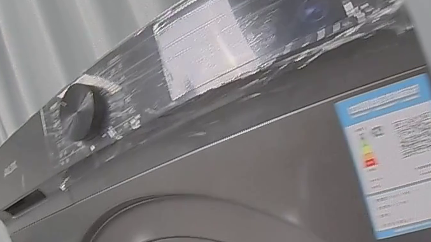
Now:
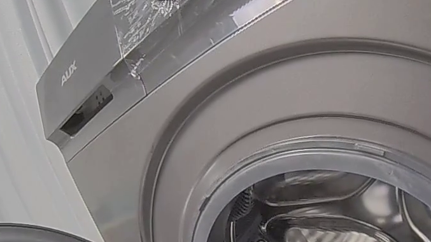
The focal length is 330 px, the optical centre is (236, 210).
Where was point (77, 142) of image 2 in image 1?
[18, 222]
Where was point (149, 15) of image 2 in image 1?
[73, 149]
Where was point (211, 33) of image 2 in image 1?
[117, 173]
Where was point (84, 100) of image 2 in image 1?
[24, 195]
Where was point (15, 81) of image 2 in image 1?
out of view
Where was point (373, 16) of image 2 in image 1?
[225, 182]
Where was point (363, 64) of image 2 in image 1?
[220, 211]
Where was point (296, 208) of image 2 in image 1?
out of view
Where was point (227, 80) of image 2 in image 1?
[131, 206]
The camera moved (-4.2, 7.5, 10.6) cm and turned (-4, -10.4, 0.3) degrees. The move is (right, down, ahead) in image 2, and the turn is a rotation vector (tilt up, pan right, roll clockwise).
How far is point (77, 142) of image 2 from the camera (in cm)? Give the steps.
Same point in image 1: (18, 222)
Lens distortion: too large to triangulate
Depth by eye ≈ 39.6 cm
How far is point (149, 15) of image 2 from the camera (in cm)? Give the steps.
Same point in image 1: (73, 149)
Lens distortion: too large to triangulate
Depth by eye ≈ 25.1 cm
